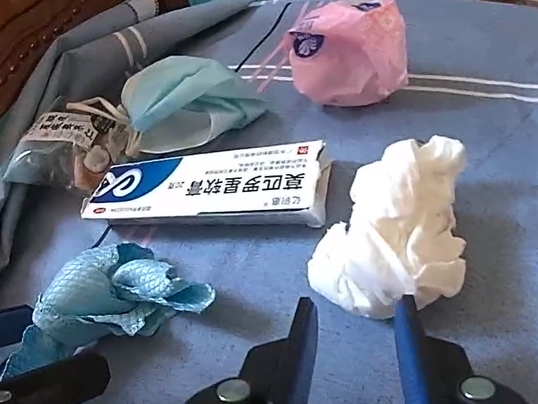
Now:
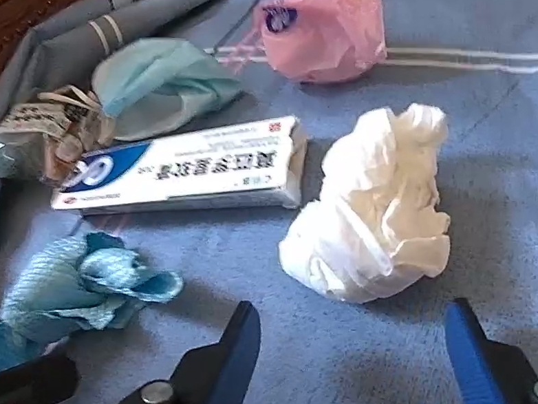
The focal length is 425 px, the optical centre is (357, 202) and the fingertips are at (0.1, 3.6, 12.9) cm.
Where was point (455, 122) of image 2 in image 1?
[471, 150]
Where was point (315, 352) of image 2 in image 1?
[339, 363]
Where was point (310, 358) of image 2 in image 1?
[334, 368]
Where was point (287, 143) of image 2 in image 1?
[315, 166]
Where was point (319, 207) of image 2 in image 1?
[349, 231]
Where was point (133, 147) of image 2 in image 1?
[162, 162]
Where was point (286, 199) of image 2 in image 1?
[312, 219]
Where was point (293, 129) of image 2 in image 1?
[319, 152]
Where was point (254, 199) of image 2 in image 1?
[282, 218]
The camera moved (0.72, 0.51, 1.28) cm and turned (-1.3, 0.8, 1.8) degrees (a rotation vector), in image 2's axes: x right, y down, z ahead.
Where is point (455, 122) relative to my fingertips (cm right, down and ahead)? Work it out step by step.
Same point in image 1: (471, 150)
Lens distortion: small
Corrected for the turn = (471, 150) rotated by (1.3, -0.8, -1.8) degrees = (463, 137)
Disparity in y = 137 − 122 = 15 px
Pixels from centre = 137 − 202 = -65 px
Depth = (focal length × move down − pixels from centre × move ahead) ÷ disparity = (425 × 0.51 − (-65) × 1.28) ÷ 15 = (216.75 − (-83.2)) ÷ 15 = 299.95 ÷ 15 = 20.0 cm
Right of the camera ≈ 4.8 cm
Down from the camera ≈ -3.9 cm
From the fingertips = (right, down, depth) − fingertips = (4.8, -3.9, 20.0) − (0.1, 3.6, 12.9) = (4.7, -7.5, 7.1) cm
If I closed now, would that point be between the fingertips? no
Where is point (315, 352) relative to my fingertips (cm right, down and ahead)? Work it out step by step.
Same point in image 1: (339, 363)
Lens distortion: too large to triangulate
Estimated depth ≈ 13.8 cm
Right of the camera ≈ -1.4 cm
Down from the camera ≈ 5.1 cm
From the fingertips = (right, down, depth) − fingertips = (-1.4, 5.1, 13.8) − (0.1, 3.6, 12.9) = (-1.5, 1.5, 0.9) cm
If I closed now, would that point be between the fingertips? maybe
